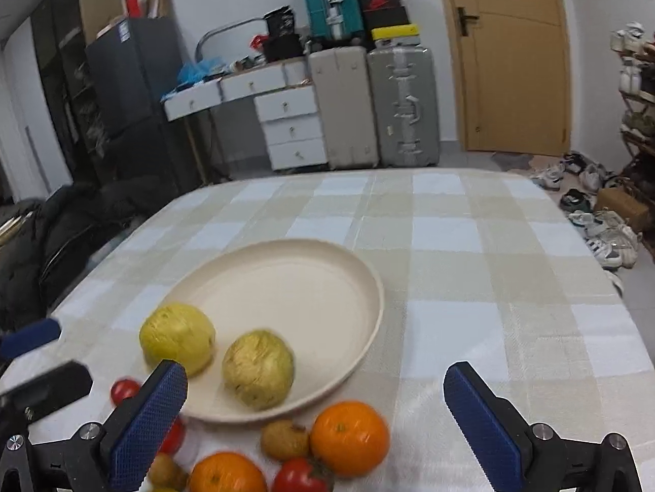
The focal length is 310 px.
The wrinkled yellow-brown round fruit at 257,366 appears at a camera distance of 175 mm.
A grasp on the wrinkled yellow-brown round fruit at 257,366 requires a jaw opening of about 46 mm.
The red tomato at 302,486 sits 130 mm from the camera.
